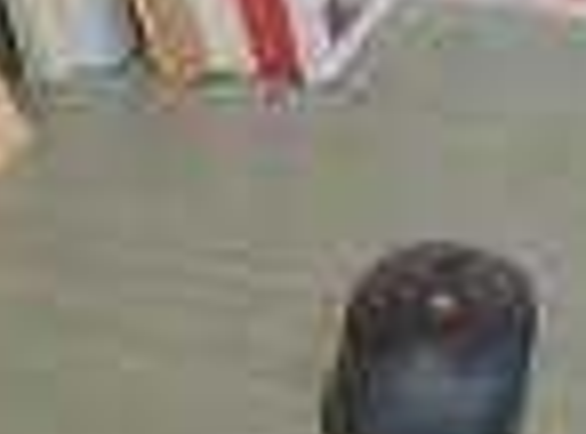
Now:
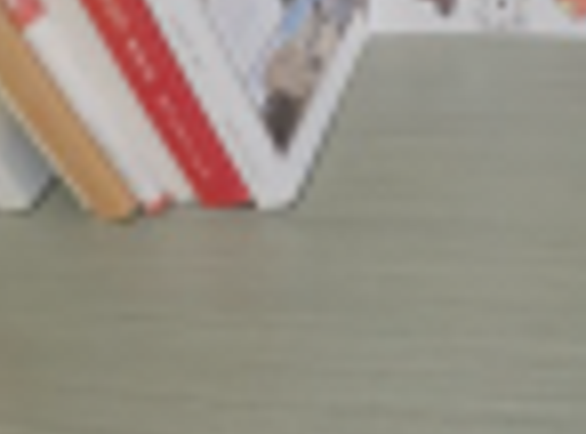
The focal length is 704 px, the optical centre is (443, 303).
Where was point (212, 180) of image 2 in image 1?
[274, 56]
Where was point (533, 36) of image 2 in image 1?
[535, 9]
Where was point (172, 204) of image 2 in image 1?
[236, 74]
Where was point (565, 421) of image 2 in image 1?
[523, 231]
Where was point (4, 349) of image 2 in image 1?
[78, 153]
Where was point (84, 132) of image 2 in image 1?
[182, 1]
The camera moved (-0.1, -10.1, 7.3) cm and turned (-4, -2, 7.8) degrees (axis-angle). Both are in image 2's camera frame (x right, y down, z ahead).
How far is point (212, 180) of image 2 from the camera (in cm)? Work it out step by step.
Match in image 1: (274, 56)
Lens distortion: too large to triangulate
Depth by eye ≈ 30.2 cm
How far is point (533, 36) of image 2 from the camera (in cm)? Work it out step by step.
Match in image 1: (535, 9)
Lens distortion: too large to triangulate
Depth by eye ≈ 39.4 cm
